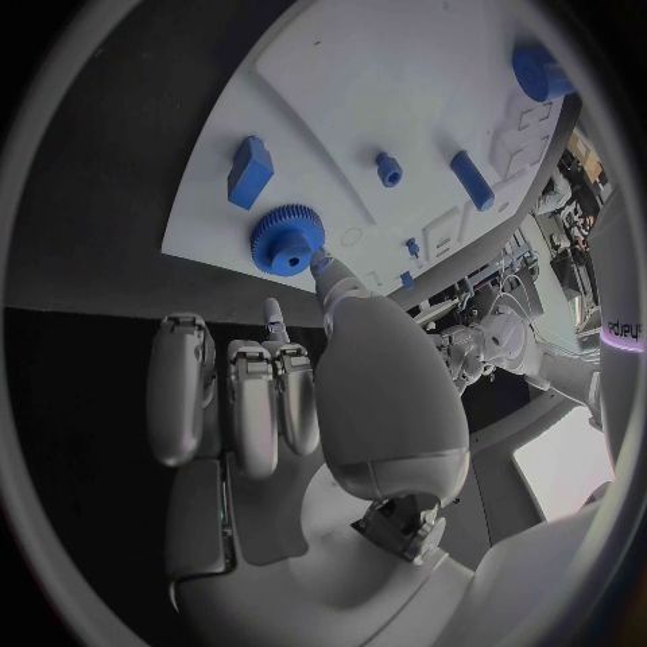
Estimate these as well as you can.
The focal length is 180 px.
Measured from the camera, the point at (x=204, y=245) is 4.4 in away.
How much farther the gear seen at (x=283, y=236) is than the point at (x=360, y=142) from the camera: 1.7 in.
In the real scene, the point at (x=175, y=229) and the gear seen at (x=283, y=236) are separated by 2.9 in, point to point.
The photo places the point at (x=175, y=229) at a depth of 3.6 in.
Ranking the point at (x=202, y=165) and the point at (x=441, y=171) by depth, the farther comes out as the point at (x=441, y=171).
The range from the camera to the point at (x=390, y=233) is 7.2 in.
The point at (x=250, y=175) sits 2.5 in from the camera.
